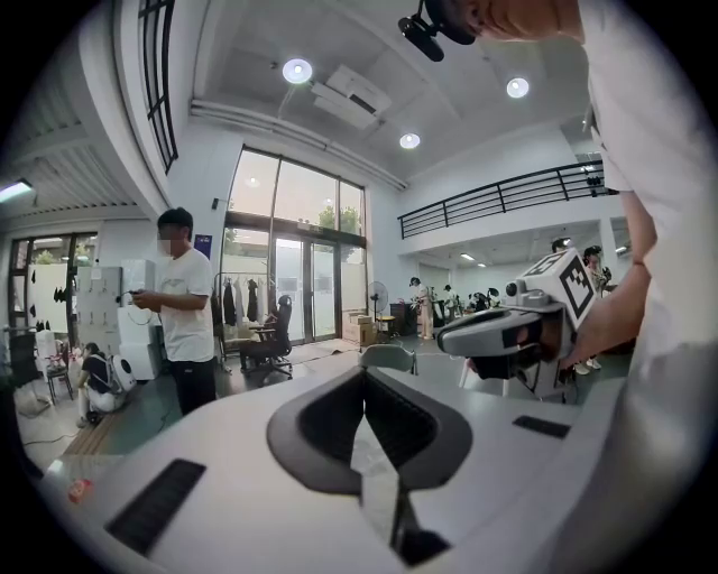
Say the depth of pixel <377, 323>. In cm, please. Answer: 397.6 cm
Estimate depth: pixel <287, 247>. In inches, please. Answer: 135.9 in
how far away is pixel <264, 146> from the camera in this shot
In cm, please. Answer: 292.8 cm
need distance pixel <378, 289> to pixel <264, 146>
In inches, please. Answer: 176.7 in
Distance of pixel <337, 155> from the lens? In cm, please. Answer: 370.0 cm
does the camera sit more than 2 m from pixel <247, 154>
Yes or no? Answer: yes
